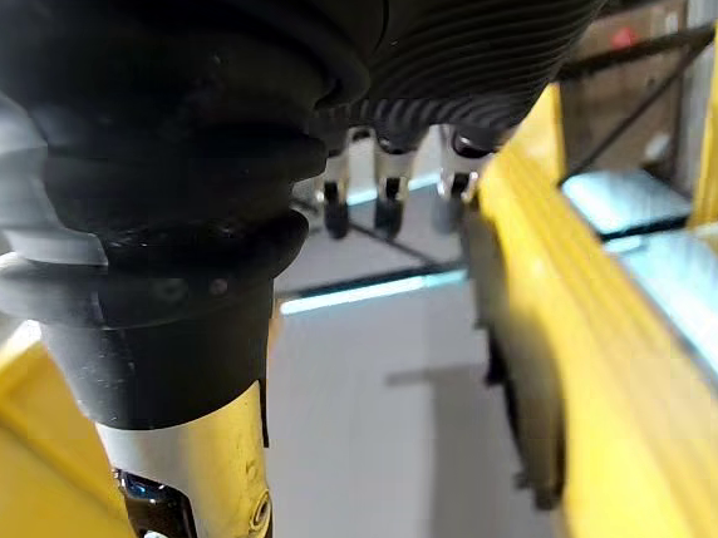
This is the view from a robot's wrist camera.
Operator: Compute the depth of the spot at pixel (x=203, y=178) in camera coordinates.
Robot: ~5.2 centimeters.
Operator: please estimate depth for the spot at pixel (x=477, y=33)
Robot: ~6.8 centimeters.
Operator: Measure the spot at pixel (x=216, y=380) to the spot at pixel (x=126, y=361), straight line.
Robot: ~1.5 centimeters.
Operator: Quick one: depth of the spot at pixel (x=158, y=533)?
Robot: ~7.3 centimeters.
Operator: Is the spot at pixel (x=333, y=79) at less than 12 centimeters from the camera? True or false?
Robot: True.
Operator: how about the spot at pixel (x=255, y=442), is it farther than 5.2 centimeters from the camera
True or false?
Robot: True.
